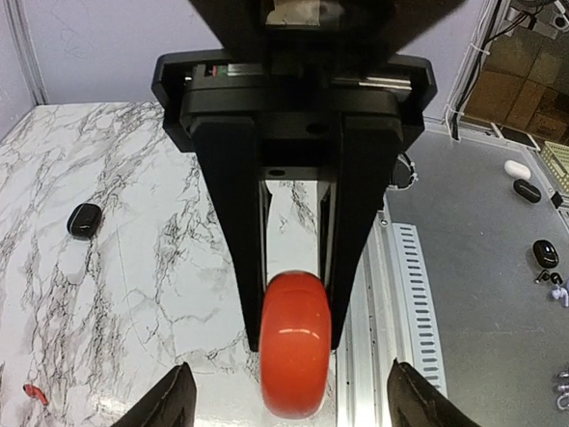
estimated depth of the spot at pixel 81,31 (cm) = 54.9
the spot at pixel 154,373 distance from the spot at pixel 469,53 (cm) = 74.9
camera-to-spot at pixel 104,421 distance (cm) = 24.6
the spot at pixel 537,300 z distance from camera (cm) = 37.3
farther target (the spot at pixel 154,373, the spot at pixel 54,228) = spot at pixel 54,228
